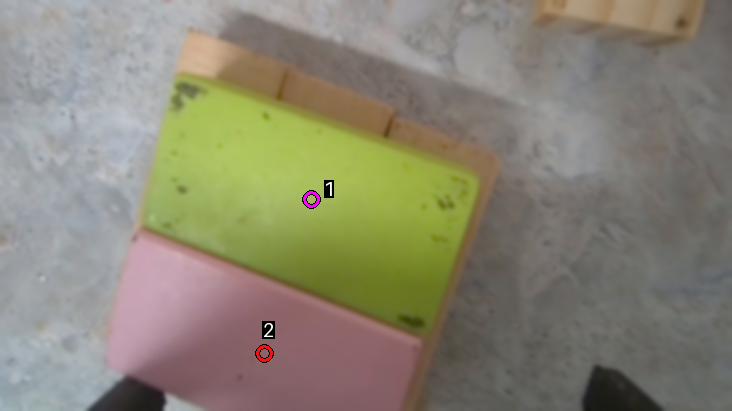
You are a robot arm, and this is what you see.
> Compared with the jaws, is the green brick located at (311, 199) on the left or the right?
Looks like left.
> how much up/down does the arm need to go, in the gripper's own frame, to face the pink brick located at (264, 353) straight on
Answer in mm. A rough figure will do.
Moving 17 millimetres up aligns it.
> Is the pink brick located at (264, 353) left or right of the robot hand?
The pink brick located at (264, 353)? left.
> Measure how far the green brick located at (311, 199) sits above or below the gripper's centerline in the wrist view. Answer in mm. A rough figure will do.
43 millimetres up in the wrist view.
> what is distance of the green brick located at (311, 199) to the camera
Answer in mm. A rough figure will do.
I'd estimate 81 millimetres.
